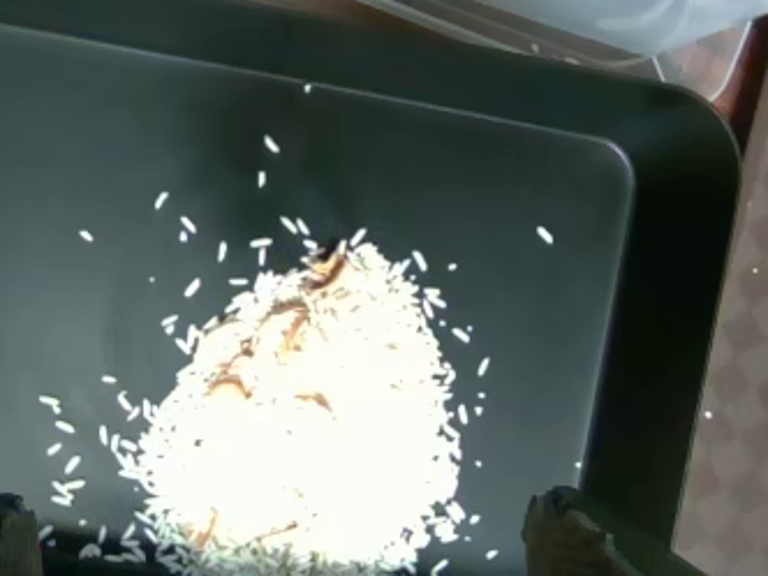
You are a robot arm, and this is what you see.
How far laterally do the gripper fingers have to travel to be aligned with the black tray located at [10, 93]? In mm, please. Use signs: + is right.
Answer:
-84
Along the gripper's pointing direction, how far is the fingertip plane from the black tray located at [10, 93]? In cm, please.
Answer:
16.8
